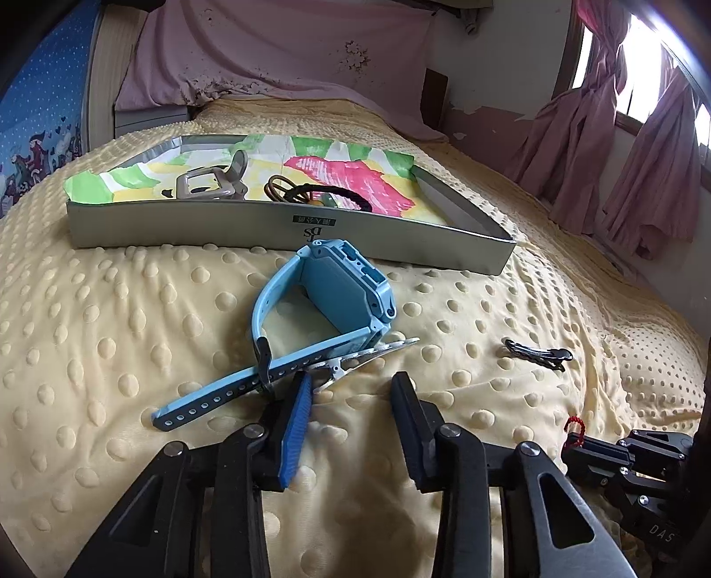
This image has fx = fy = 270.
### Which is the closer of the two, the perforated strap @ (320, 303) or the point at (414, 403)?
It looks like the point at (414, 403) is nearer.

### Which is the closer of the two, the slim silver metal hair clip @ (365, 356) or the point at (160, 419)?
It looks like the point at (160, 419) is nearer.

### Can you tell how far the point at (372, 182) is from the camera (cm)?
Estimated at 31.9 centimetres.

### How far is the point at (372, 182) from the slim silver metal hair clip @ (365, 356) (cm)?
Somewhere around 27.0 centimetres.

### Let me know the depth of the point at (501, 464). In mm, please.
The point at (501, 464) sits about 64 millimetres away.

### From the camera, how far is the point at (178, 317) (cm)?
Looks like 10.8 centimetres.

